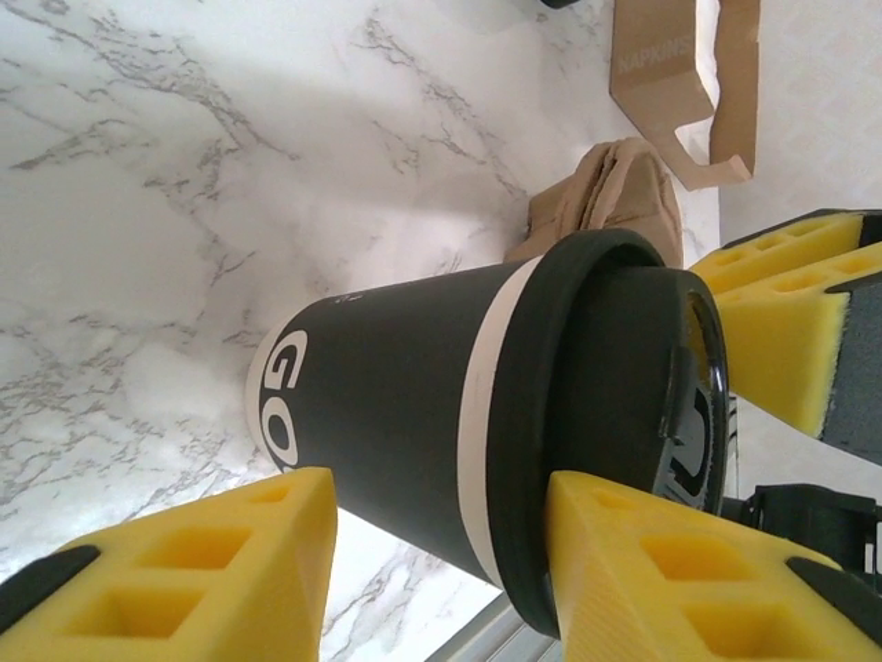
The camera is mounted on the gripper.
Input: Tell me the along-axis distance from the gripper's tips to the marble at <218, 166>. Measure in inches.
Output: 3.7in
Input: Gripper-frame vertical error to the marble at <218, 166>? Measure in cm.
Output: 3.6cm up
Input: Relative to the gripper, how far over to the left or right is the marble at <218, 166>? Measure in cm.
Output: 6.9cm left
